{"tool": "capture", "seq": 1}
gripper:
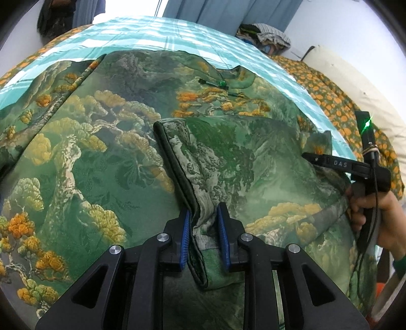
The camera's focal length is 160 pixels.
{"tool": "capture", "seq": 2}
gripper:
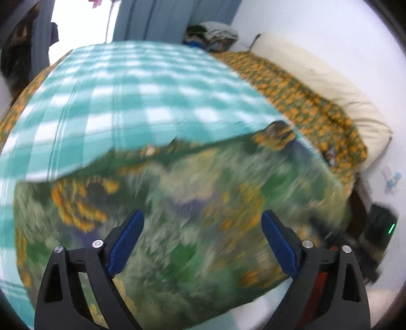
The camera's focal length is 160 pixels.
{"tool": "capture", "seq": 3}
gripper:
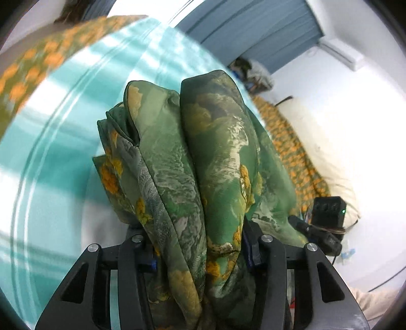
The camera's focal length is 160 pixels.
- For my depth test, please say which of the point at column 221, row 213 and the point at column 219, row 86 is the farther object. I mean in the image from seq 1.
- the point at column 219, row 86
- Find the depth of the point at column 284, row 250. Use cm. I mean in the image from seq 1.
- around 6.4cm
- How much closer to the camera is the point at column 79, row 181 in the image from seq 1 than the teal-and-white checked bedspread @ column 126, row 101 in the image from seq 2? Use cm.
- 33.9cm
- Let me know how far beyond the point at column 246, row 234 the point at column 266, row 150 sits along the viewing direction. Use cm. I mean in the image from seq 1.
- around 8.2cm
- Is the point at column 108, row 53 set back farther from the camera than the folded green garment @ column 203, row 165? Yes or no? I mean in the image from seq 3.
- yes
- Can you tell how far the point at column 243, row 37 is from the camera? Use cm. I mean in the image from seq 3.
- around 154.3cm
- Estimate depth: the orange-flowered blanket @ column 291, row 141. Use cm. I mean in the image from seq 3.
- around 129.1cm
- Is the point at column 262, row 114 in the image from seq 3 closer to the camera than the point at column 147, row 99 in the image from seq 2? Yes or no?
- no
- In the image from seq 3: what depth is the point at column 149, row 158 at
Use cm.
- around 8.6cm
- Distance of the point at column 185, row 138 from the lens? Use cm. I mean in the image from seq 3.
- around 10.6cm
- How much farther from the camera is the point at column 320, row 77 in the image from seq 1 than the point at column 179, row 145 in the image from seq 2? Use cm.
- 53.9cm
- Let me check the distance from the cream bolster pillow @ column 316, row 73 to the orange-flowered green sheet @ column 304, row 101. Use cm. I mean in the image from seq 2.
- around 39.2cm
